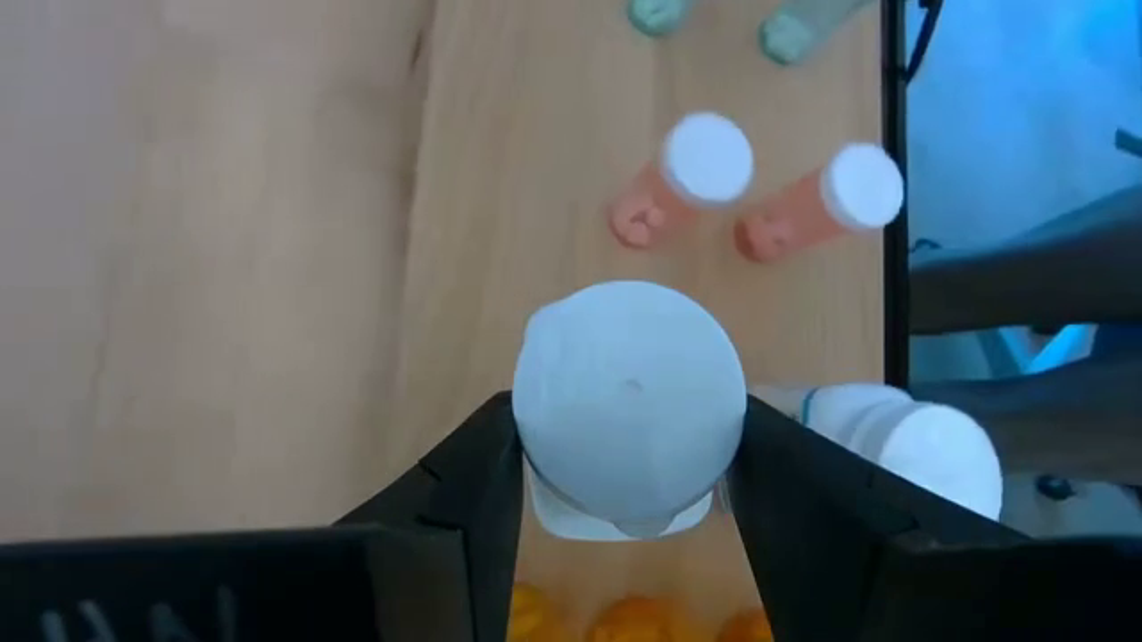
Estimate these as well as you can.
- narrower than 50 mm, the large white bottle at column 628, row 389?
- Yes.
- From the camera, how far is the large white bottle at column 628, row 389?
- 4 in.
